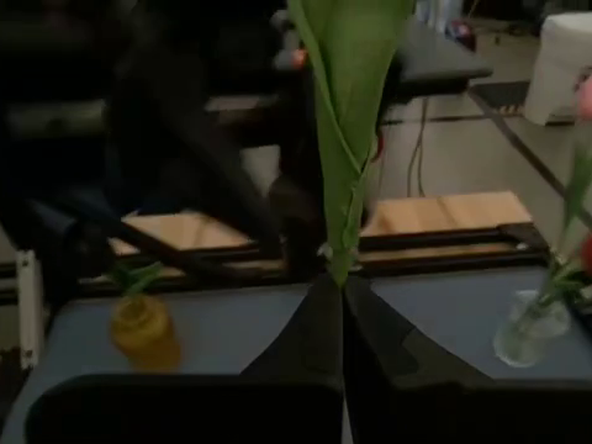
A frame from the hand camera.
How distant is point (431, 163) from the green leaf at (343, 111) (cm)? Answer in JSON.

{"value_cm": 230.6}

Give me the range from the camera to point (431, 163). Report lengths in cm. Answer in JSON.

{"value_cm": 225.4}

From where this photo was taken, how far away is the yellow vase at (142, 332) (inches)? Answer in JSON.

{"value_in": 18.2}

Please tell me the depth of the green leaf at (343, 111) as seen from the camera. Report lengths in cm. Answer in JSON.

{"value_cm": 9.5}

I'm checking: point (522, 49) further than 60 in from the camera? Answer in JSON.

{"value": true}

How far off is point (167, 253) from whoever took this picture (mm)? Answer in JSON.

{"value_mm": 555}

